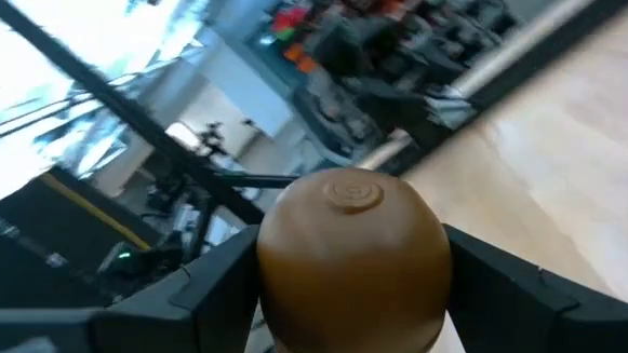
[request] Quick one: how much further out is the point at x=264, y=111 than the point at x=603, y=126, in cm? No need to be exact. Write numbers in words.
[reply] four hundred eight centimetres
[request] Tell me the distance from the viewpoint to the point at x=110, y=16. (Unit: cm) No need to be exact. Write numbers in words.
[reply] three hundred thirty-six centimetres
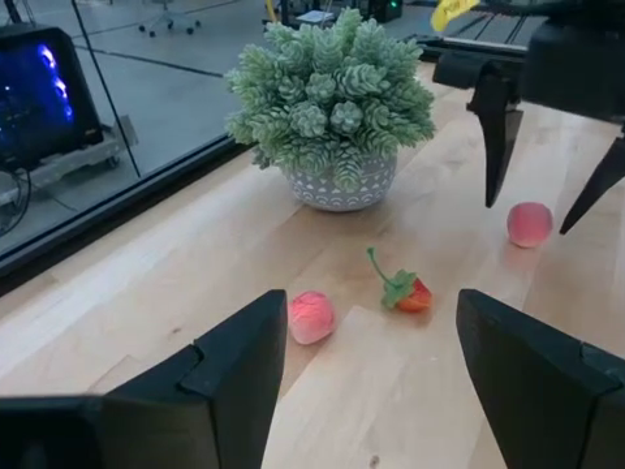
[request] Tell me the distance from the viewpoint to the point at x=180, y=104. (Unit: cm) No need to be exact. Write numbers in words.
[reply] two hundred seventy centimetres
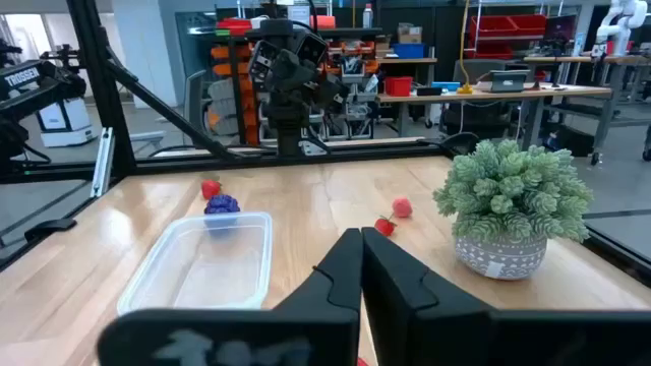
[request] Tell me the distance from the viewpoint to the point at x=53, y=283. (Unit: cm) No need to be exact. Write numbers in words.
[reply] thirty-seven centimetres
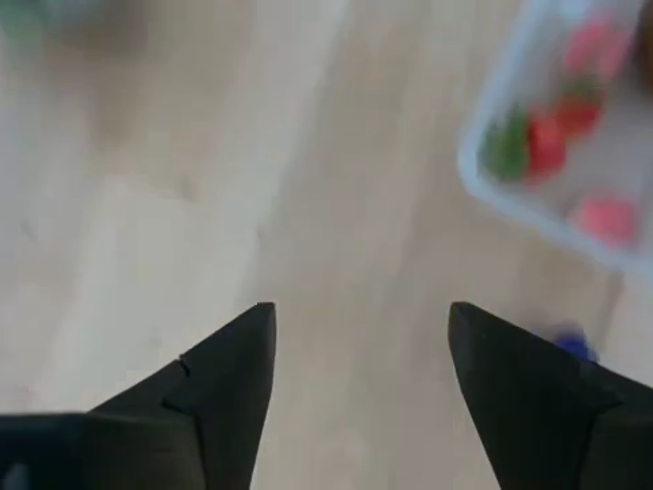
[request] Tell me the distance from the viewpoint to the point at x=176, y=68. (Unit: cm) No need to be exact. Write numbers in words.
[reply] twenty-six centimetres
